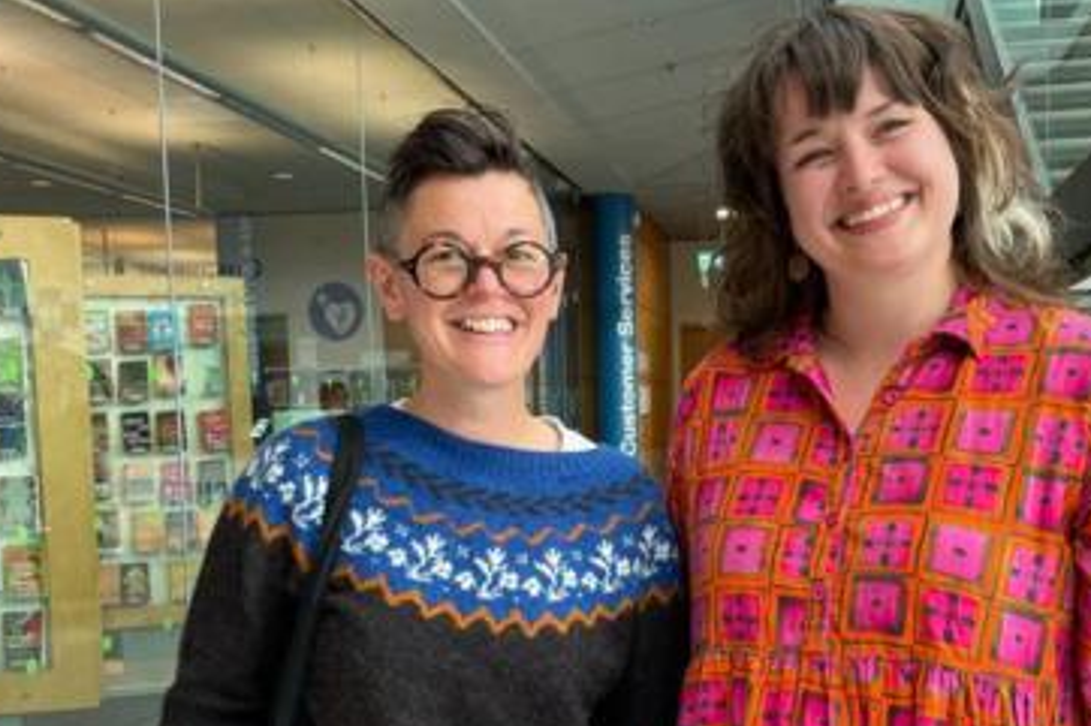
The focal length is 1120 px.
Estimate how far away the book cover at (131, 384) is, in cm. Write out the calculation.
Endpoints: (132, 359), (132, 403)
Real size ≈ 16.5 cm
Size in pixels = 403 − 359 = 44 px
Distance from the camera = focal length × real size / size in pixels = 1120 × 16.5 / 44 = 420.0 cm
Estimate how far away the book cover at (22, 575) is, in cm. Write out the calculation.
Endpoints: (21, 544), (21, 600)
Real size ≈ 18.1 cm
Size in pixels = 600 − 544 = 56 px
Distance from the camera = focal length × real size / size in pixels = 1120 × 18.1 / 56 = 362.0 cm
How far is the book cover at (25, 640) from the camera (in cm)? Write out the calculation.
Endpoints: (23, 611), (23, 672)
Real size ≈ 19.8 cm
Size in pixels = 672 − 611 = 61 px
Distance from the camera = focal length × real size / size in pixels = 1120 × 19.8 / 61 = 363.5 cm
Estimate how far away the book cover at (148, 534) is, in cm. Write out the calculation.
Endpoints: (147, 509), (147, 553)
Real size ≈ 17.1 cm
Size in pixels = 553 − 509 = 44 px
Distance from the camera = focal length × real size / size in pixels = 1120 × 17.1 / 44 = 435.3 cm
